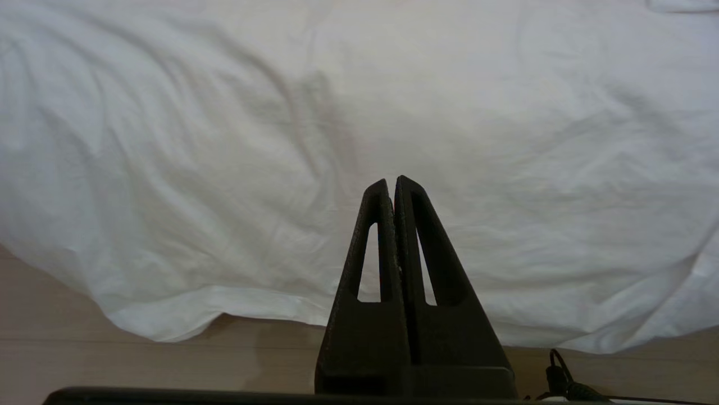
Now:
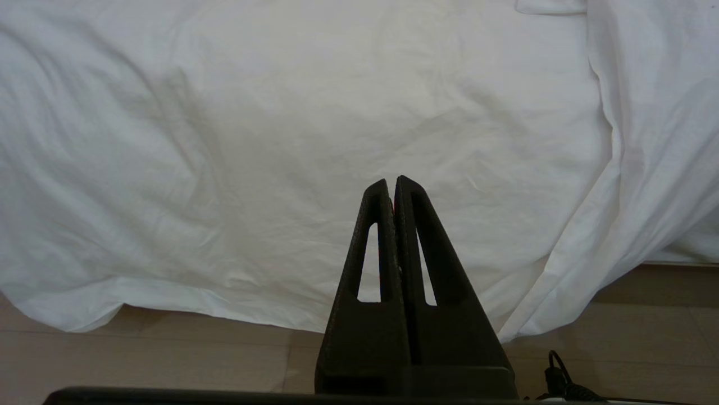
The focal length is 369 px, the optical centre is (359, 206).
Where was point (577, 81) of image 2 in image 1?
out of view
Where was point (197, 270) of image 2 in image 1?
[305, 277]
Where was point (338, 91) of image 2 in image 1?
[484, 94]
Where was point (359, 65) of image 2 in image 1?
[502, 67]
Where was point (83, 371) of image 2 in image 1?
[154, 380]
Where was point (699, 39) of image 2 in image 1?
out of view
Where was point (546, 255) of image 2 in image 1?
[691, 257]
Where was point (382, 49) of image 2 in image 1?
[523, 51]
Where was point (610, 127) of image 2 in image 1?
out of view
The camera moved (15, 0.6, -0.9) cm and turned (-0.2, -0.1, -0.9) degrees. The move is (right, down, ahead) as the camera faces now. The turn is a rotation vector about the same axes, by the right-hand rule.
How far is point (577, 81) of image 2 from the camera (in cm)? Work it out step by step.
In image 1: out of view, so can't triangulate
Depth by eye: about 37.6 cm
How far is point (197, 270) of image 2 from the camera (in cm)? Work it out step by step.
In image 1: (305, 277)
Lens distortion: small
With the camera's turn undone = (305, 277) rotated by (0.2, 0.1, 0.9) degrees = (305, 275)
Shift in x = 305 - 197 = 108 px
Pixels from centre = 305 - 359 = -54 px
Depth = (focal length * move right - pixels from centre * move ahead) / shift = (369 * 15 - (-54) * (-0.9)) / 108 = (5535 - 48.6) / 108 = 5486.4 / 108 = 50.8 cm
